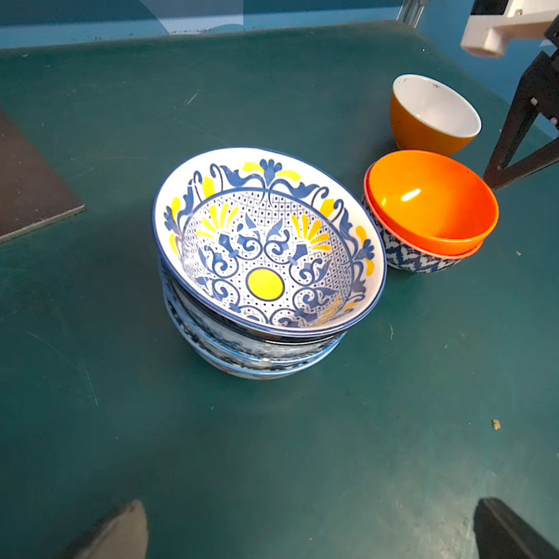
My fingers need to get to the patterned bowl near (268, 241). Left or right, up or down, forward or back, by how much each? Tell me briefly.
1 in left, 1 in up and 6 in forward, gripper frame.
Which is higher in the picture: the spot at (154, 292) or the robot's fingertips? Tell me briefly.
The spot at (154, 292) is higher in the picture.
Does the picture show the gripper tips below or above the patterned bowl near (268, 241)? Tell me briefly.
In the picture, the gripper tips are below the patterned bowl near (268, 241).
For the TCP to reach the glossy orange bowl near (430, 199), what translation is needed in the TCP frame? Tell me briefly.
Estimate: 4 in right, 1 in up and 10 in forward.
